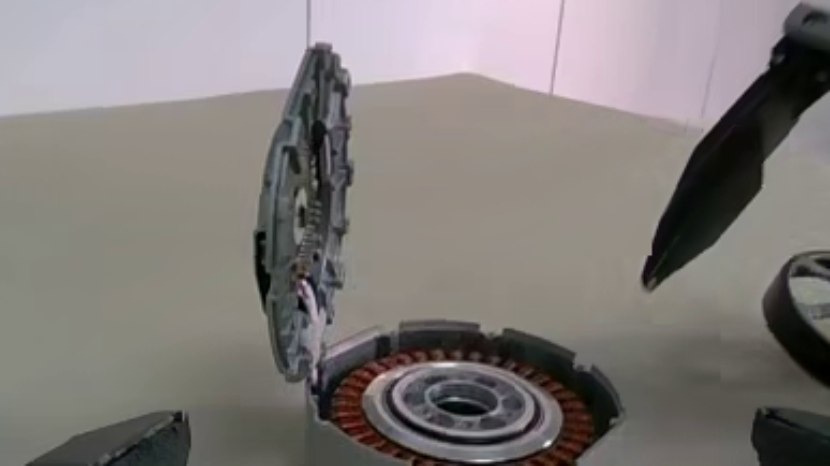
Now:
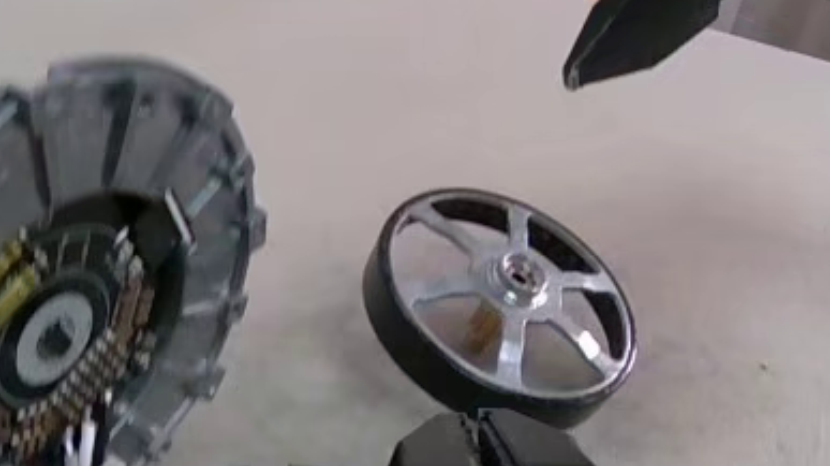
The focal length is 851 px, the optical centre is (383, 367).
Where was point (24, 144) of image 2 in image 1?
moved
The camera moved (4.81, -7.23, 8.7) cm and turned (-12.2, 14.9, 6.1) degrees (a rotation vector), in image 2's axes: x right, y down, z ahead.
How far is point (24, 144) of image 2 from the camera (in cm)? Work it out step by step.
In image 1: it moved, so can't triangulate
Depth ≈ 10.0 cm
